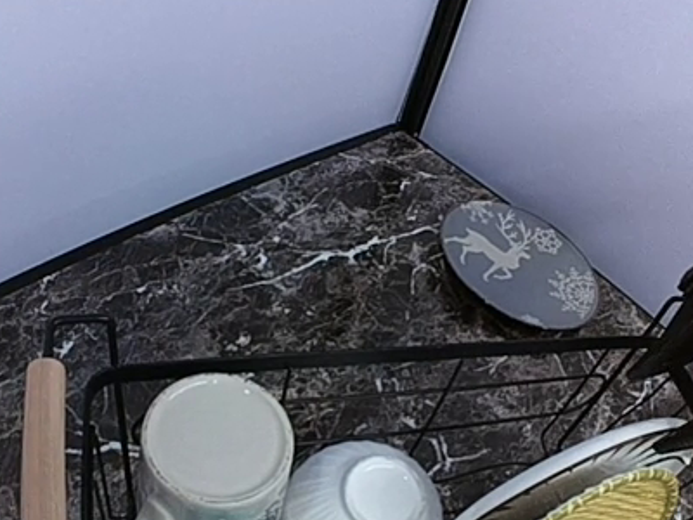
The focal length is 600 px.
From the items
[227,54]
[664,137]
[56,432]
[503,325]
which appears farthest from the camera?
[664,137]

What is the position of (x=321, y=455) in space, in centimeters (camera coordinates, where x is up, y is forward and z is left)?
(-12.9, 38.1, 1.6)

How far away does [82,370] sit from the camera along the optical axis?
45.6 cm

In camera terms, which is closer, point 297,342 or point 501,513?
point 501,513

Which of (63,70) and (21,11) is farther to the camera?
(63,70)

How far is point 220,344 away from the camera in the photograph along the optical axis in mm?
514

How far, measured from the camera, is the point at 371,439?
1.578 ft

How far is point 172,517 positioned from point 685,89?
72.2 cm

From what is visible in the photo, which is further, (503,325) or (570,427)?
(503,325)

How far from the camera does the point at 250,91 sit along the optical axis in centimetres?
64.1

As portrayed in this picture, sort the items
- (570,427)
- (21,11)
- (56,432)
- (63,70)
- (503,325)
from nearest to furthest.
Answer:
(56,432), (21,11), (63,70), (570,427), (503,325)

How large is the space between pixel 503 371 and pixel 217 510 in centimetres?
38.9

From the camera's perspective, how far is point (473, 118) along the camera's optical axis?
34.58 inches

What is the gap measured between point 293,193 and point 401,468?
0.408m

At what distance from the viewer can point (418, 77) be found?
0.888 m

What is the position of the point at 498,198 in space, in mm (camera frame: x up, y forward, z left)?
(88, 817, -213)

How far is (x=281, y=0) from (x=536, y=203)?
481mm

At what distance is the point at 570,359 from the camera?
0.613m

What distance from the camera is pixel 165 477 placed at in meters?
0.249

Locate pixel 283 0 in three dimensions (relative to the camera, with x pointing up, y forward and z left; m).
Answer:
(0.275, 0.589, 0.062)

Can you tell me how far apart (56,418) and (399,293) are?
435mm

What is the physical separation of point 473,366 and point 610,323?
8.94 inches

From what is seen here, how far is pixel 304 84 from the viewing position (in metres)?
0.704
